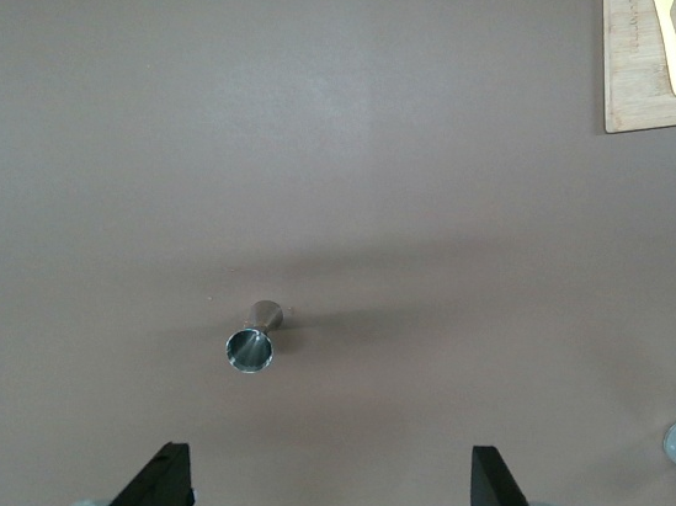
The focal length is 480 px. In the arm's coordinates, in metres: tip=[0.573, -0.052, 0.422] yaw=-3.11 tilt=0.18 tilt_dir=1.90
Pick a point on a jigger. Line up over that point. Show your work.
Jigger: at (249, 347)
Spot straight below the gripper: (336, 234)
Gap right in the image ~ -0.095 m
Gap up in the image ~ -0.101 m
Image right, in the arm's axes = (cos(yaw), sin(yaw)) = (cos(-3.11), sin(-3.11)) = (-1.000, -0.032)
Image up, in the arm's axes = (-sin(yaw), cos(yaw)) = (0.032, -1.000)
Move = gap right * image right + gap up * image up = -0.095 * (-1.000, -0.032) + (-0.101) * (0.032, -1.000) = (0.092, 0.104) m
Goal = tip + move = (0.573, -0.052) + (0.092, 0.104) = (0.665, 0.052) m
Distance to move = sqrt(0.092**2 + 0.104**2) = 0.139 m
Already lined up (within 0.02 m)? 0.139 >= 0.02, so no
